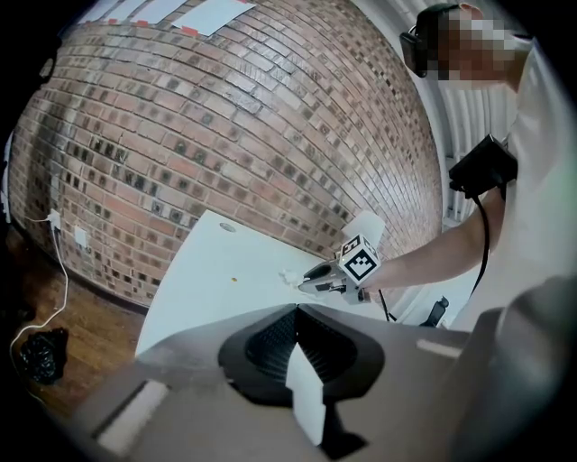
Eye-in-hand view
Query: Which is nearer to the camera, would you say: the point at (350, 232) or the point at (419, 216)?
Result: The point at (350, 232)
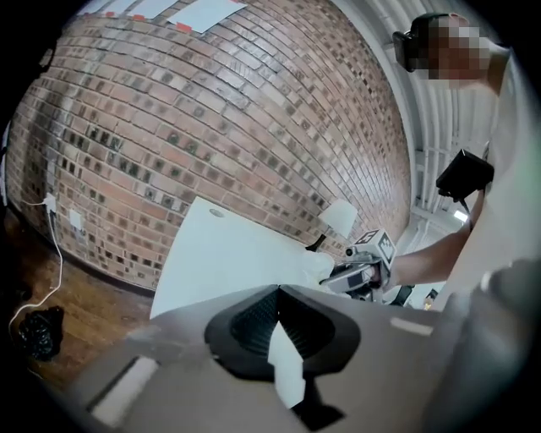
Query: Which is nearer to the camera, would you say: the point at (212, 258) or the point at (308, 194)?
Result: The point at (212, 258)
